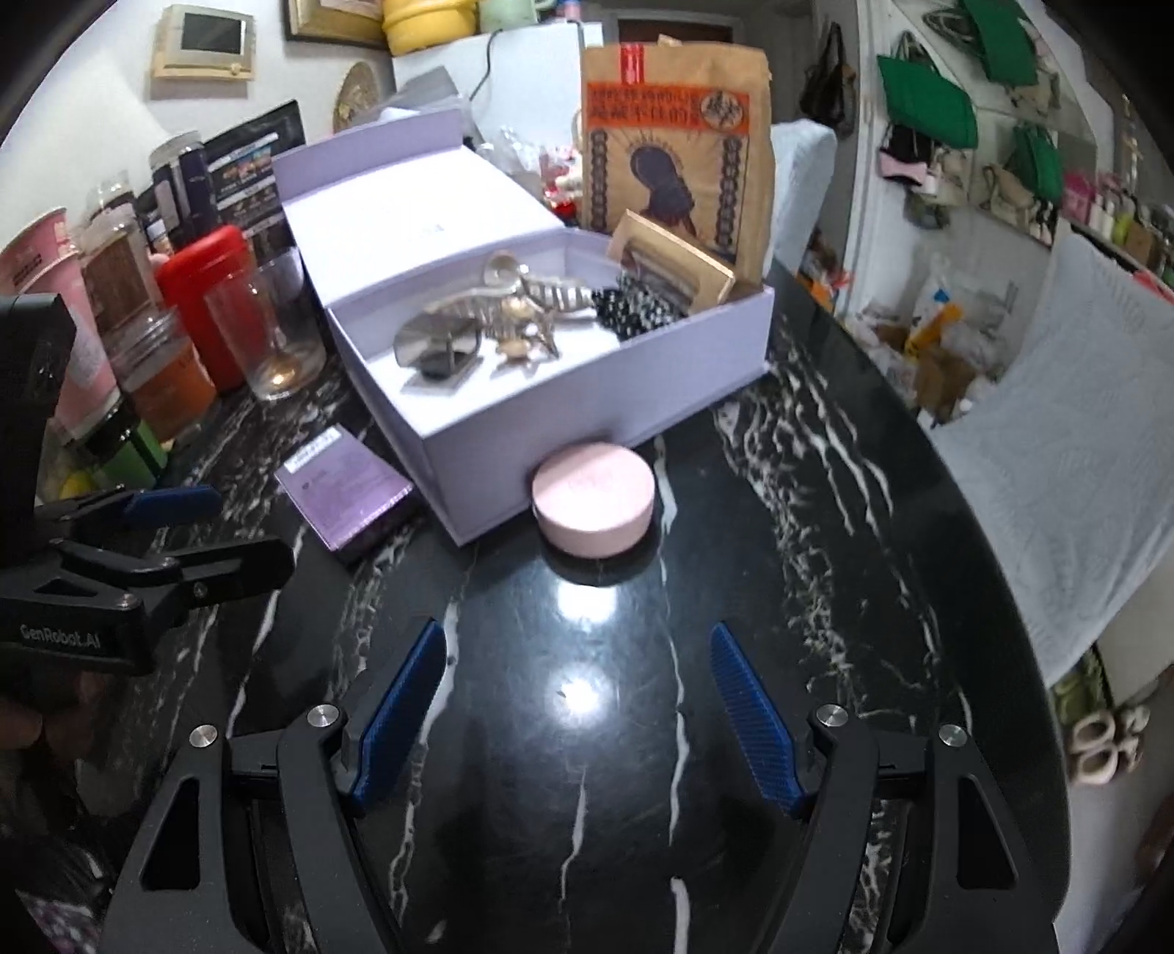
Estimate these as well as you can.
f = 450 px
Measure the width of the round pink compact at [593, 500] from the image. 4.9 centimeters.
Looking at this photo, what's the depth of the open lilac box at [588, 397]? 19.1 centimeters.
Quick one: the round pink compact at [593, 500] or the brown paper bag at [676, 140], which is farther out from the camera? The brown paper bag.
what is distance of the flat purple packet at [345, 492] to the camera 19.9 centimeters.
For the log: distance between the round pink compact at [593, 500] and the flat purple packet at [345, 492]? 12.1 centimeters.
